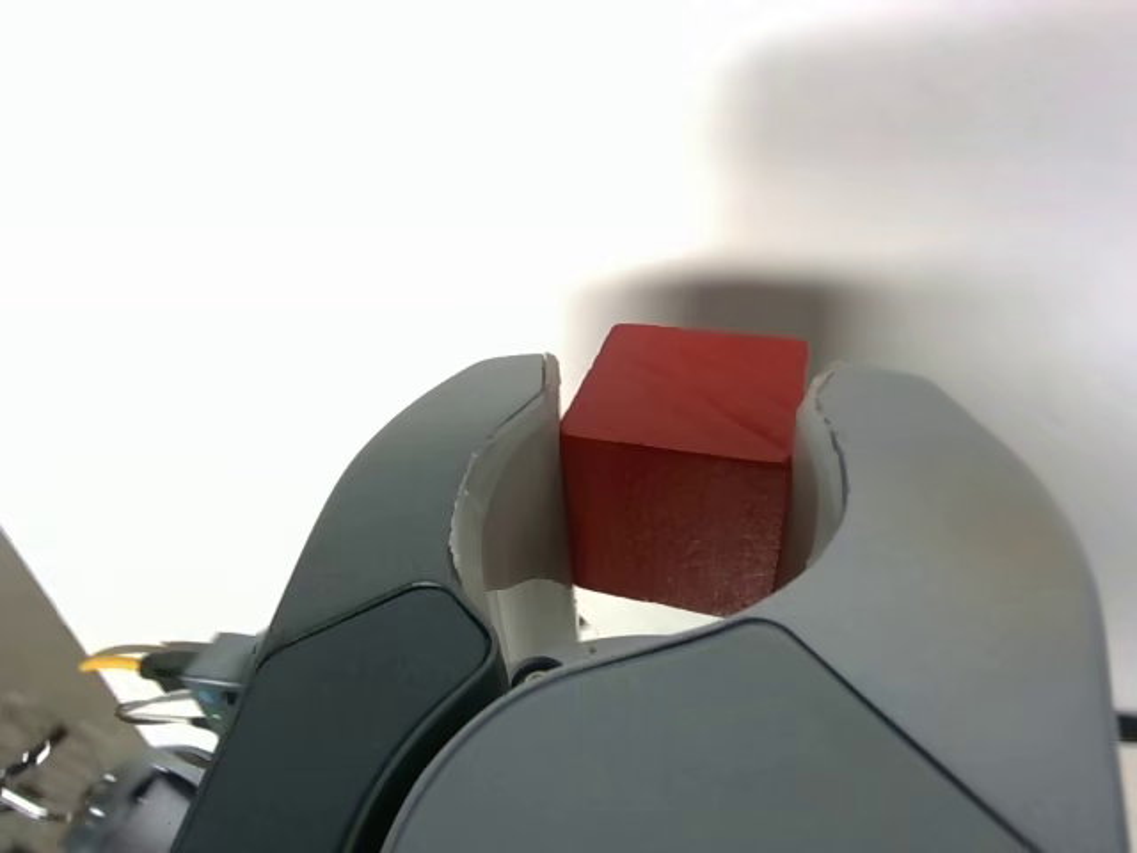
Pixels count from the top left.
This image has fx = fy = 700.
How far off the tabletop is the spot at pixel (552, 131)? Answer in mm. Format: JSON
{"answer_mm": 0}
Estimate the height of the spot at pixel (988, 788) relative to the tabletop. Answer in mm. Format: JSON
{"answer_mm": 169}
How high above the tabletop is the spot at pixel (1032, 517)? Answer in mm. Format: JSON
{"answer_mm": 139}
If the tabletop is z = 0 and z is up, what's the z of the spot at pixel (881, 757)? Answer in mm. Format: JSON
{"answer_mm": 168}
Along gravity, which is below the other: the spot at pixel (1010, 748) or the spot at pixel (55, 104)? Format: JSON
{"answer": "spot at pixel (55, 104)"}
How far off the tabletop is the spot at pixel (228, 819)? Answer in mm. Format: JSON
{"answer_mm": 179}
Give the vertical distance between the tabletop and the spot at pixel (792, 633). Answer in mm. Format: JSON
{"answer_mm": 157}
